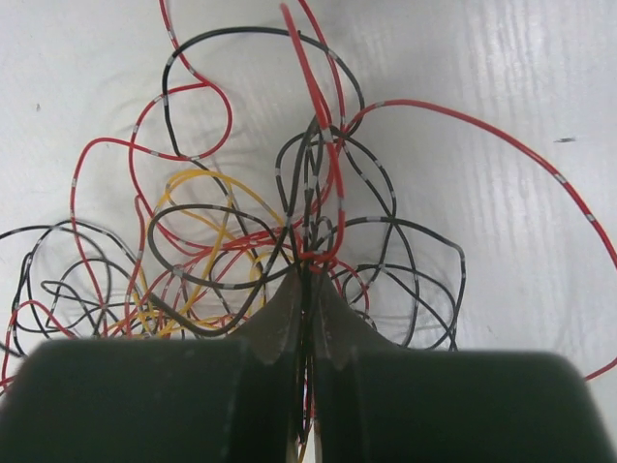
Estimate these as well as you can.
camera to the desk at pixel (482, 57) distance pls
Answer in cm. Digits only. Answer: 12.5
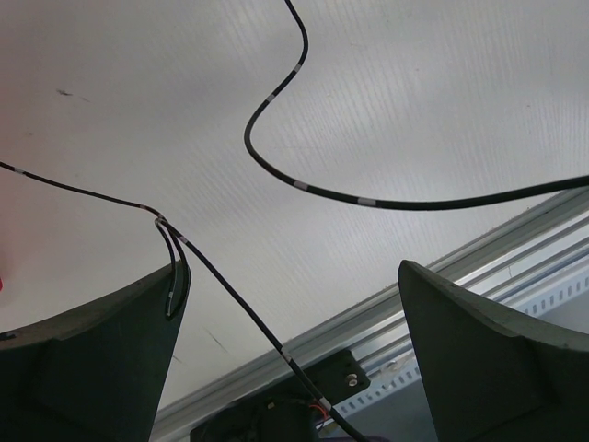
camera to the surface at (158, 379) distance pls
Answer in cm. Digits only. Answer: 11.7
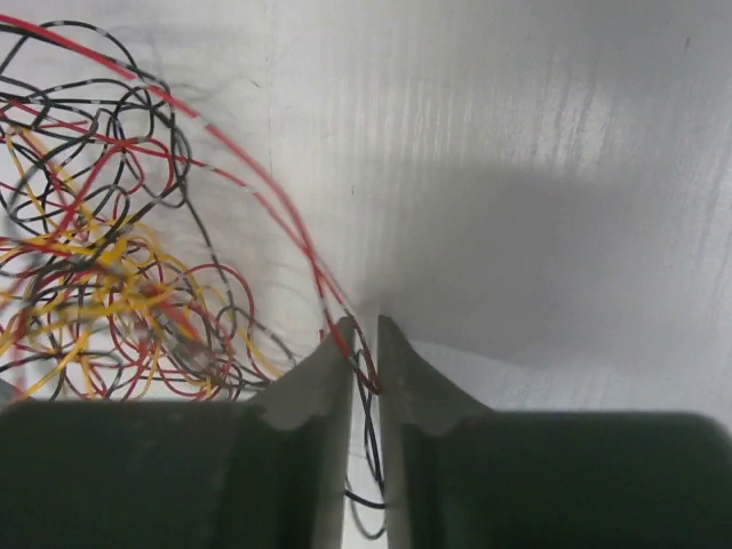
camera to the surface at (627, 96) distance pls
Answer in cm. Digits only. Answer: 11.0
